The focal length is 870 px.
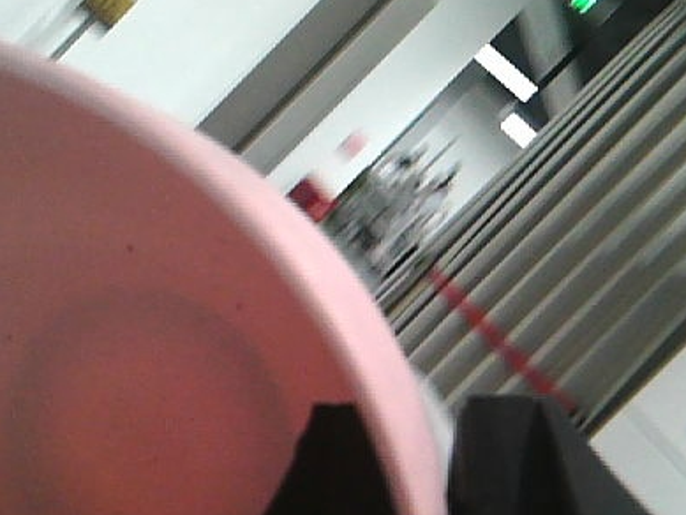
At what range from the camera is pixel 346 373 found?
0.303 ft

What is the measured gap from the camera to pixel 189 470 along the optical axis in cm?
15.9

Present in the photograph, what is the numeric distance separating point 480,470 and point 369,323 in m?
0.022

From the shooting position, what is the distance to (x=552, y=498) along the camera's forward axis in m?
0.092

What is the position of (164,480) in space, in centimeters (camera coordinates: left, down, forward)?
(3.2, 4.0, 16.1)

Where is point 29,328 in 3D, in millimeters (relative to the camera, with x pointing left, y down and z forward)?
(56, 13, 163)

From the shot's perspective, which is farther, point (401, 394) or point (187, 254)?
point (187, 254)

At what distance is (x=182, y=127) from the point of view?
107 mm

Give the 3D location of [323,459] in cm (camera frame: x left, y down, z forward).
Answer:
(0.2, 2.2, 9.8)

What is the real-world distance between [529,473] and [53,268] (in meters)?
0.096

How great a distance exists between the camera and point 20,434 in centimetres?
16.7

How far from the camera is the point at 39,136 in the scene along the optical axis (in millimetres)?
135

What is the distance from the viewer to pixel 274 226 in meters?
0.099

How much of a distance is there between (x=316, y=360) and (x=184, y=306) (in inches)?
1.12

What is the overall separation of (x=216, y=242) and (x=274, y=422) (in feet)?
0.111

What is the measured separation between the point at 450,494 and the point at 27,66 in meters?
0.069

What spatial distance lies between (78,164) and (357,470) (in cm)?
7.2

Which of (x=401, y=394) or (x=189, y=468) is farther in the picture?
(x=189, y=468)

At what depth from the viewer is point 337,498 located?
0.092m

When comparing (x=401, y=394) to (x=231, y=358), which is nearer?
(x=401, y=394)

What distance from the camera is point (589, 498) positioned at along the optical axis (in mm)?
86
